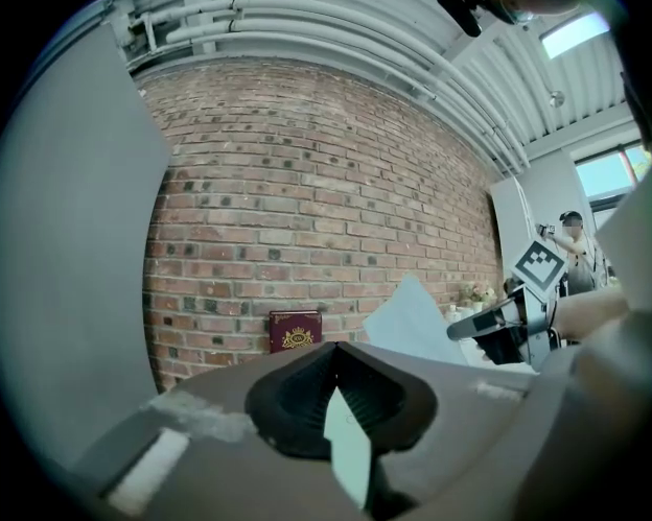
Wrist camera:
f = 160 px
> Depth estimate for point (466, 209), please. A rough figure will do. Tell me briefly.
Around 84 cm.
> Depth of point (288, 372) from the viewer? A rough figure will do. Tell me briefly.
6 cm from the camera.
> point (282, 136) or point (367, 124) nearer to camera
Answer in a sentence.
I'd say point (282, 136).
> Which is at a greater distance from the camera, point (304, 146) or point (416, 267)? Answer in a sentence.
Point (416, 267), it's more distant.
